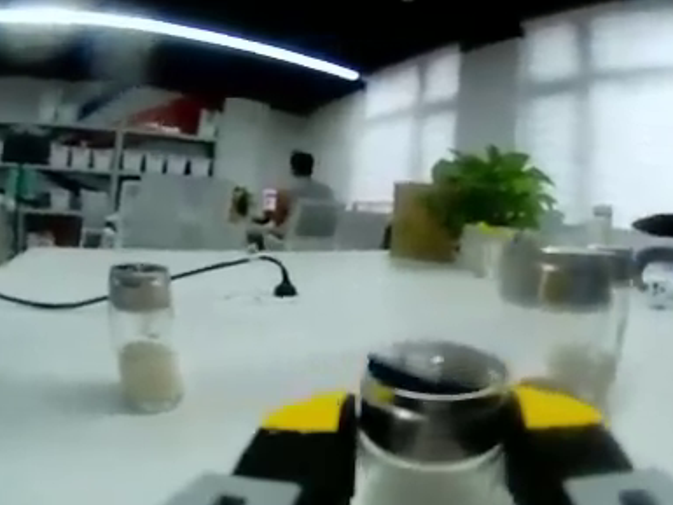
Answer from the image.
1. camera to the spot at pixel <602, 406> distance pls
Answer in a sentence.
The distance between the lens and the spot at pixel <602, 406> is 0.19 m.
2. i need the depth for the small jar at pixel <142, 338>
Answer in a sentence.
The small jar at pixel <142, 338> appears at a camera distance of 0.21 m.
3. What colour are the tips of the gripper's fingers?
Yellow
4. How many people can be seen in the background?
One
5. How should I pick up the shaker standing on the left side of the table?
Grip it gently around its clear body and keep it upright so the contents don't spill.
